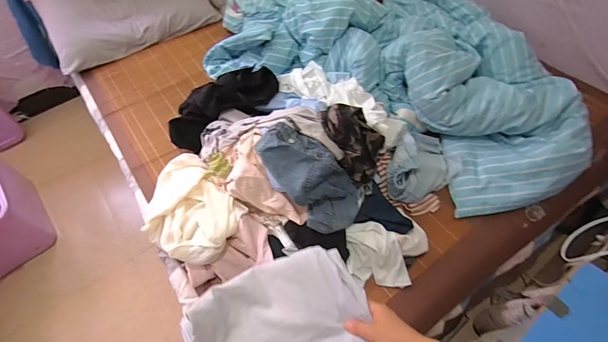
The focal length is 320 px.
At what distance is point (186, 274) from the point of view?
85.8 centimetres

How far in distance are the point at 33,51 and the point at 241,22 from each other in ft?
3.322

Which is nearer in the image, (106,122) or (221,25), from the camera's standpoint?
(106,122)

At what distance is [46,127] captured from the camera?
1.785m

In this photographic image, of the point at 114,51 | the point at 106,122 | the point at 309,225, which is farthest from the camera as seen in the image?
the point at 114,51

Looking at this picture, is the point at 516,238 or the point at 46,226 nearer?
the point at 516,238

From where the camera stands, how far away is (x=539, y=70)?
102.6 centimetres

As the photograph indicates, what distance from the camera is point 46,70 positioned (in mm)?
1711

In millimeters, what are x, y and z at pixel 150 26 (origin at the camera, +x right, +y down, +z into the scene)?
(-671, -632, 1416)

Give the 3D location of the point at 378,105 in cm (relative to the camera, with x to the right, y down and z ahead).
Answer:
(24.0, -21.0, 101.8)

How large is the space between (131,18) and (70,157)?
810 mm

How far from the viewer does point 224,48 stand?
1192 millimetres

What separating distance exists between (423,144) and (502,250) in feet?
1.331

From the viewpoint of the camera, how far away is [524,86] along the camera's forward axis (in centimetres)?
103.9

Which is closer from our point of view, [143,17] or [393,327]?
[393,327]

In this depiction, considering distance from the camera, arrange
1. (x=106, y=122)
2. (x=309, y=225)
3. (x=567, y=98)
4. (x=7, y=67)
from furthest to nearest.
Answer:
(x=7, y=67)
(x=106, y=122)
(x=567, y=98)
(x=309, y=225)

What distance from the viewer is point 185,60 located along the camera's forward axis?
138.3 centimetres

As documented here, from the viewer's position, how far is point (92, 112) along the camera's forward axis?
1.244 metres

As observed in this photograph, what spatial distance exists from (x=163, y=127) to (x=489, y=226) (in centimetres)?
114.3

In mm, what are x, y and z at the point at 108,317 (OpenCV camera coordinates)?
(-737, 555, 1202)

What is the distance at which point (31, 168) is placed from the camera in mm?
1629

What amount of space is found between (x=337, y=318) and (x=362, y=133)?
1.860ft

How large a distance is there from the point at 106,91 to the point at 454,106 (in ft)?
4.260
